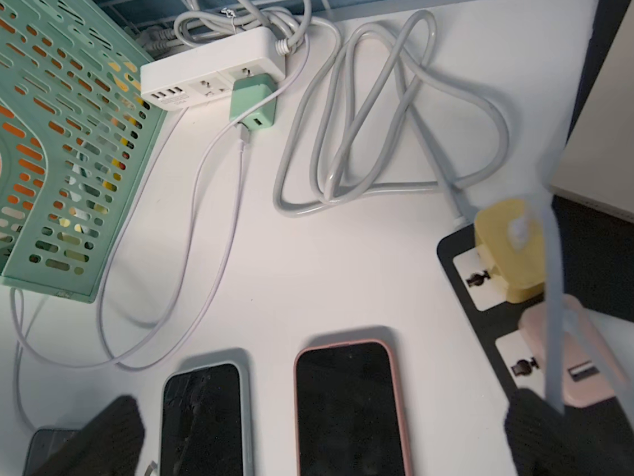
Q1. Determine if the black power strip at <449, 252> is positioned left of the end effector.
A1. no

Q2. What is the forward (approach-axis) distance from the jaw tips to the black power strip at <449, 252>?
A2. approximately 141 millimeters

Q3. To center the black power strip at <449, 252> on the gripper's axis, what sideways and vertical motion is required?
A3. right 86 millimeters and down 56 millimeters

